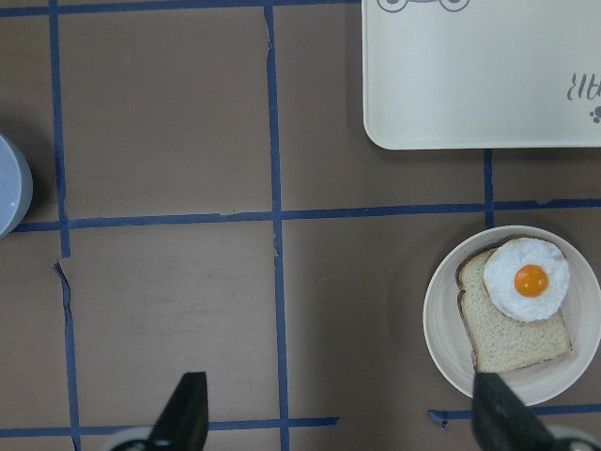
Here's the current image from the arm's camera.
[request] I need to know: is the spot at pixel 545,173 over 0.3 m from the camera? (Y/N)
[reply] Y.
